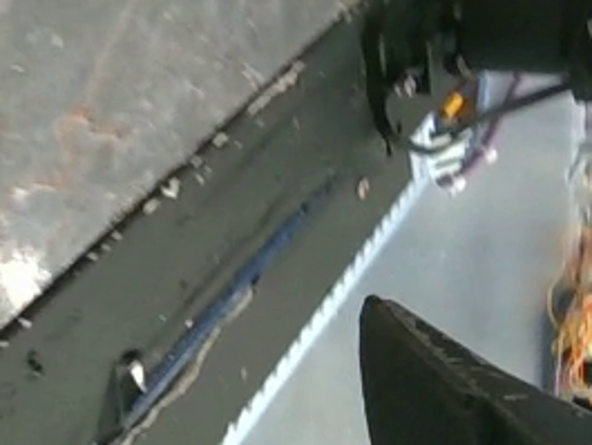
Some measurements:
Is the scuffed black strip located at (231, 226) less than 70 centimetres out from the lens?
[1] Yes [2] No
[1] Yes

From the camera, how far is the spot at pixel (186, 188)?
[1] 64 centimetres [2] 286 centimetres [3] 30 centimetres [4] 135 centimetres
[3] 30 centimetres

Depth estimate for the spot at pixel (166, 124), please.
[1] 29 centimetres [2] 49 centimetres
[1] 29 centimetres

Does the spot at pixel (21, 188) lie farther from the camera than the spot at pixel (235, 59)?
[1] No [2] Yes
[1] No

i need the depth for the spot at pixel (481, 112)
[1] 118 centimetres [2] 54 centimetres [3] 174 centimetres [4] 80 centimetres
[2] 54 centimetres

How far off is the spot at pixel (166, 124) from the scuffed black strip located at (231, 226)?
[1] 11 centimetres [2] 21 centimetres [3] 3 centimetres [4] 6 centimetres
[4] 6 centimetres

